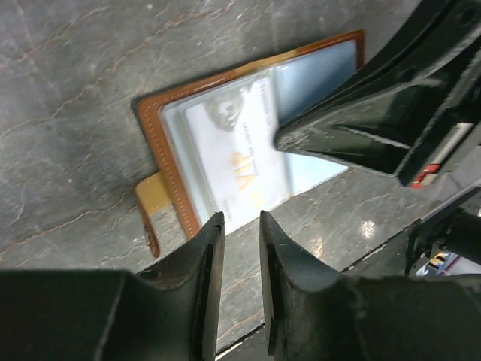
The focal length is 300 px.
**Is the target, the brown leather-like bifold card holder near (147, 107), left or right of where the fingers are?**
left

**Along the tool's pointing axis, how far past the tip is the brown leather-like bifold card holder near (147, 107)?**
4.4 centimeters

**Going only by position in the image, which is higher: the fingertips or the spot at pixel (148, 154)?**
the spot at pixel (148, 154)

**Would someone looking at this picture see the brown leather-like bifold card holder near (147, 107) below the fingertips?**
no

